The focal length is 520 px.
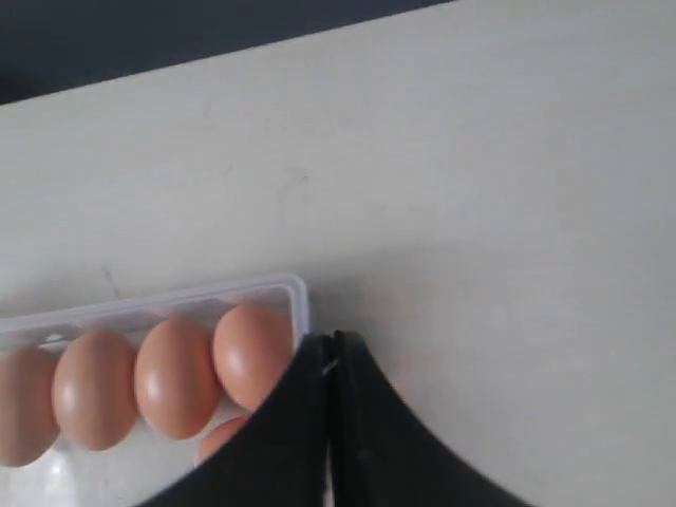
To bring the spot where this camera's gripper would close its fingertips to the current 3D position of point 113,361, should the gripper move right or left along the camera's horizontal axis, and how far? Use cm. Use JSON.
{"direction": "left", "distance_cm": 10.8}

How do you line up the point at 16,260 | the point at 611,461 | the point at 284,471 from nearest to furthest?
1. the point at 284,471
2. the point at 611,461
3. the point at 16,260

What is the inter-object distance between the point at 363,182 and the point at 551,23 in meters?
0.139

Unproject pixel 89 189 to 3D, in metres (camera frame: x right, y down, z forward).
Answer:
(-0.157, -0.027, 0.333)

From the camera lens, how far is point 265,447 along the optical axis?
2.84 inches

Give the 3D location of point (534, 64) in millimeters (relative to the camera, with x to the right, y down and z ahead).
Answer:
(111, -94, 295)

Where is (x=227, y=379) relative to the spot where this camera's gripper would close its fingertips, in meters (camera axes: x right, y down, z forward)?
(-0.049, 0.036, 0.119)

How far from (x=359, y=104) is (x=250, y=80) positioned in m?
0.072

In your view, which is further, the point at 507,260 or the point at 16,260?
the point at 16,260

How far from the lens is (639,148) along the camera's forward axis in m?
0.275

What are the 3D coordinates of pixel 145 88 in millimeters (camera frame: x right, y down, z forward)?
(-124, -93, 341)

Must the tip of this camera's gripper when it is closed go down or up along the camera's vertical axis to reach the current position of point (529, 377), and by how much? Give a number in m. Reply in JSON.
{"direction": "down", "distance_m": 0.041}

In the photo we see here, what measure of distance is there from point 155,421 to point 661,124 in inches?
11.57

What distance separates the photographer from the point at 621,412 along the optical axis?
0.823ft

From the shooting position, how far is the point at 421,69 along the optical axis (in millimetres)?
307

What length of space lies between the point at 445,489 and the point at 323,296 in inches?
8.99

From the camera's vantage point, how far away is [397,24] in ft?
1.036

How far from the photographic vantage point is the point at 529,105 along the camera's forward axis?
0.291 meters

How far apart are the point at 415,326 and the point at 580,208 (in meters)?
0.106

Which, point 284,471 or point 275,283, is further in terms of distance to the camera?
point 275,283

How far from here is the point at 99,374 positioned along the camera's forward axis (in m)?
0.250

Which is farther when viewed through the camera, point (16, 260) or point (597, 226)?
point (16, 260)

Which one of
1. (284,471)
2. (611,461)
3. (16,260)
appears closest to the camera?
(284,471)

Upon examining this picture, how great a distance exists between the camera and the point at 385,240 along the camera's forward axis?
290 mm

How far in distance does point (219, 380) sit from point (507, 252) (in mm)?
160

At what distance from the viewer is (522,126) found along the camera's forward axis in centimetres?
28.9

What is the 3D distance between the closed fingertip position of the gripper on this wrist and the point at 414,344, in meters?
0.163
